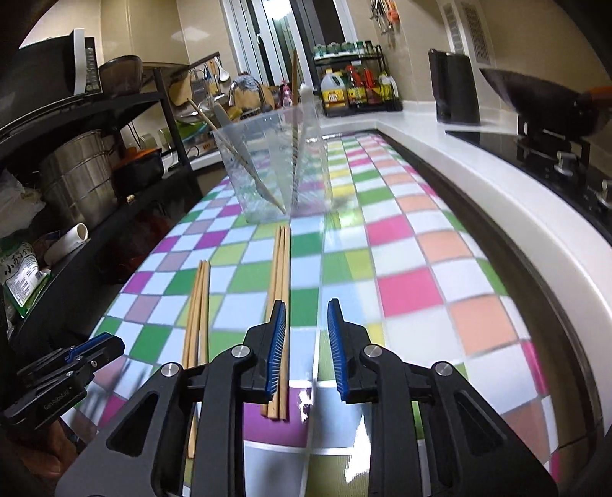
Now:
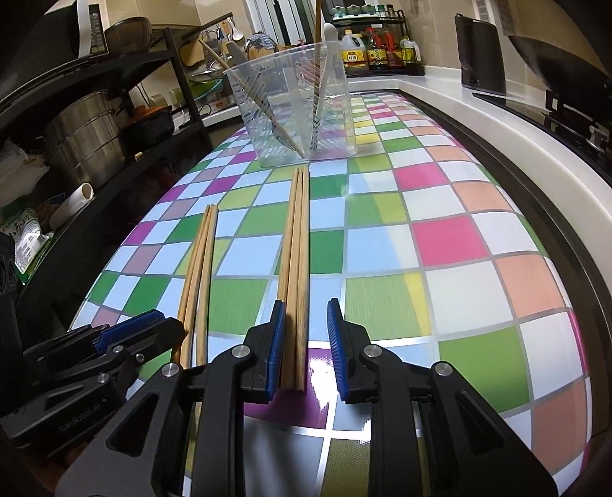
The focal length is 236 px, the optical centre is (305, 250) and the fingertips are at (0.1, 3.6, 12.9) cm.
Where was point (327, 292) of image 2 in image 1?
[304, 343]
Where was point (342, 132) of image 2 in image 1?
[321, 183]
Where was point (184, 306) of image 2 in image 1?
[187, 355]
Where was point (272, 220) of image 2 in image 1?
[258, 278]
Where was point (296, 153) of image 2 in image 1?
[278, 209]
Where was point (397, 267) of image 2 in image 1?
[362, 319]
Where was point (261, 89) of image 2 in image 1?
[245, 151]
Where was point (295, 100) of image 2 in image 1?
[274, 146]
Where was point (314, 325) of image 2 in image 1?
[294, 369]
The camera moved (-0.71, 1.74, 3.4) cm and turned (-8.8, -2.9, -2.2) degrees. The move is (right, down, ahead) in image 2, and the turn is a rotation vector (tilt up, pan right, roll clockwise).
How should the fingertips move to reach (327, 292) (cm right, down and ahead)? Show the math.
In image 1: (304, 343)
Lens distortion: small
Corrected for the turn = (304, 343) rotated by (8.8, 2.9, 2.2) degrees = (313, 303)
Shift in x = 313 - 327 = -14 px
Pixels from centre = 313 - 305 = 8 px
Depth = (focal length * move right - pixels from centre * move ahead) / shift = (236 * (-0.71) - 8 * 3.4) / (-14) = (-167.56 - 27.2) / (-14) = -194.76 / (-14) = 13.9 cm
Right of the camera = (x - centre x) * depth / focal length = (327 - 305) * 13.9 / 236 = 1.3 cm
Down from the camera = (y - centre y) * depth / focal length = (292 - 250) * 13.9 / 236 = 2.5 cm
Offset = (right, down, depth) - fingertips = (1.3, 2.5, 13.9) - (0.1, 3.6, 12.9) = (1.2, -1.1, 1.0) cm
Between the fingers? maybe
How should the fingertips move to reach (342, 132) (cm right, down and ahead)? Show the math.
In image 1: (321, 183)
Lens distortion: too large to triangulate
Estimated depth ≈ 26.6 cm
Right of the camera ≈ 4.7 cm
Down from the camera ≈ -14.9 cm
Offset = (right, down, depth) - fingertips = (4.7, -14.9, 26.6) - (0.1, 3.6, 12.9) = (4.6, -18.5, 13.7) cm
Between the fingers? no
